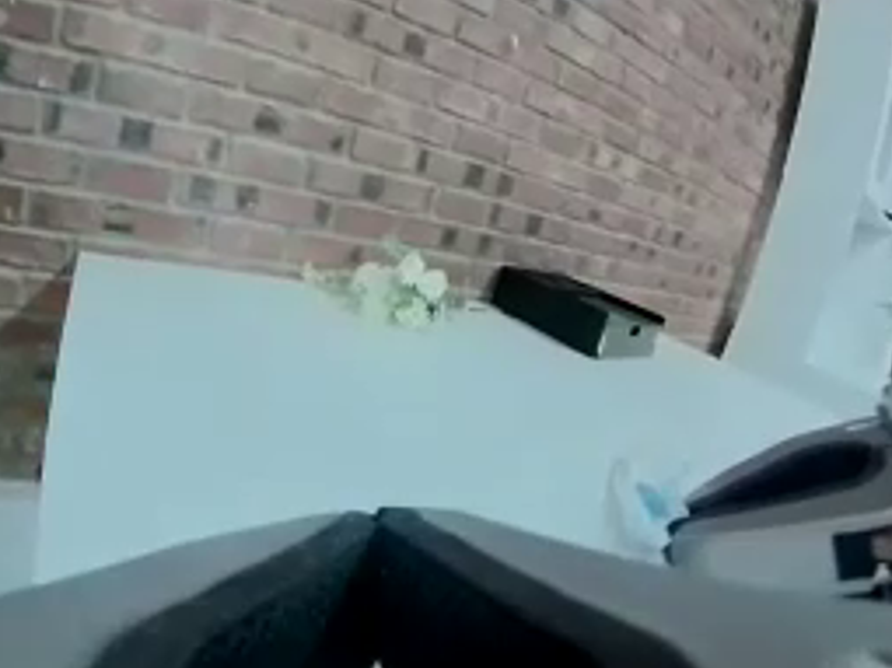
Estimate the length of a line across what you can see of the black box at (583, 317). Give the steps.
Physical size ≈ 31.6 cm
Endpoints: (494, 279), (651, 347)
Size in the image = sqrt((651 - 494)^2 + (347 - 279)^2) = 171 px
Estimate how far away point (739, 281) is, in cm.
159.4
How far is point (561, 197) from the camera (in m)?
1.052
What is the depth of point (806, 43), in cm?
145.6
